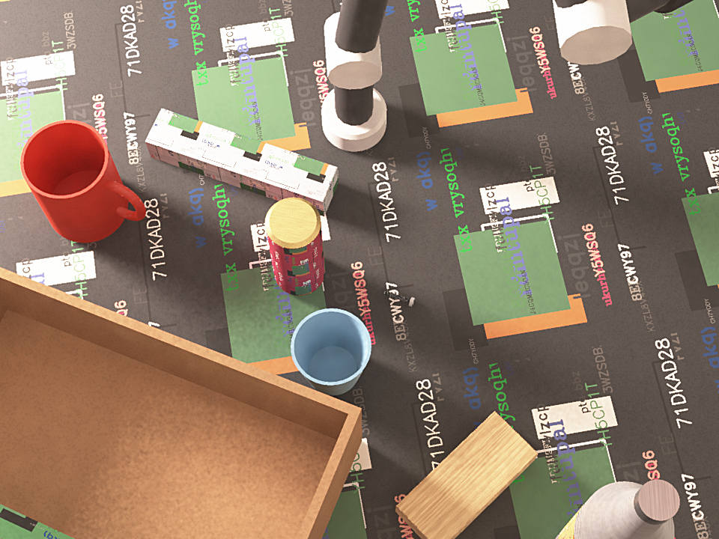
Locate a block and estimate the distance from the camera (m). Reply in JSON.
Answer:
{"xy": [466, 480], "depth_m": 1.169}

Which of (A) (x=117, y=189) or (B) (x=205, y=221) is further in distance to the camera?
(B) (x=205, y=221)

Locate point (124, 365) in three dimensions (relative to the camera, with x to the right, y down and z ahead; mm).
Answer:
(-238, 97, 1242)

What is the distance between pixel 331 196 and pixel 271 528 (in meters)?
0.354

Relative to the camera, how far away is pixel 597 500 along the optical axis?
99.2 cm

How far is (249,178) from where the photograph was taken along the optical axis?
1285mm

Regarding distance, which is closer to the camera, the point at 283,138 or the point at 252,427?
the point at 252,427

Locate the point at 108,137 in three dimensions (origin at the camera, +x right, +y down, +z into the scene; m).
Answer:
(-0.274, -0.145, 1.342)

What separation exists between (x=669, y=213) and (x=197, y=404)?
21.07 inches

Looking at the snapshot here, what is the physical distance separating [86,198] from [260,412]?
273 mm

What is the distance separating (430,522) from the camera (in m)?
1.154

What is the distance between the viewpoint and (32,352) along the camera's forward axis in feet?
4.092

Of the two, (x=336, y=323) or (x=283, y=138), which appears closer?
(x=336, y=323)

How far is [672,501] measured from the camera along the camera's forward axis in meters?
0.890

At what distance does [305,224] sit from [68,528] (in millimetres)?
371

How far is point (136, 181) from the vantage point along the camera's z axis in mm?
1322

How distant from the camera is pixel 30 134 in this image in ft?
4.409

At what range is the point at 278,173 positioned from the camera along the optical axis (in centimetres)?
128.2

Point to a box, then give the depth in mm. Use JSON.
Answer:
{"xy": [240, 160], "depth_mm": 1288}
